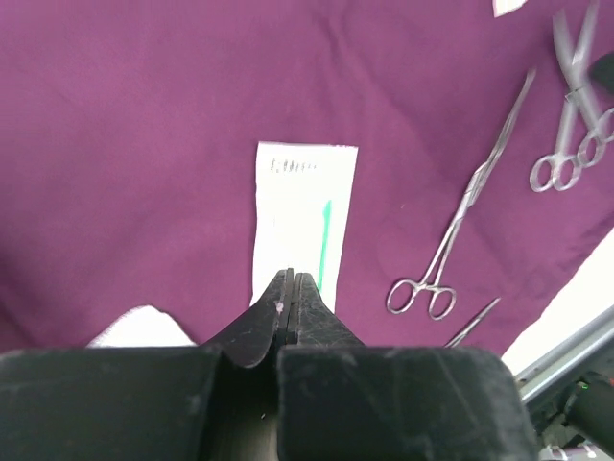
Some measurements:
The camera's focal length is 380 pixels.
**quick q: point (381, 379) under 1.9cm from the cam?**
No

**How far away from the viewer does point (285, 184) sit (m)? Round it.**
0.22m

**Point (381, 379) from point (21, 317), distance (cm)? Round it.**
22cm

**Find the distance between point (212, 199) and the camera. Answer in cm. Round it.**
21cm

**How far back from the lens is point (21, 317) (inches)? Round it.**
7in

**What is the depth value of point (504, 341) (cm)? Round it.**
34cm

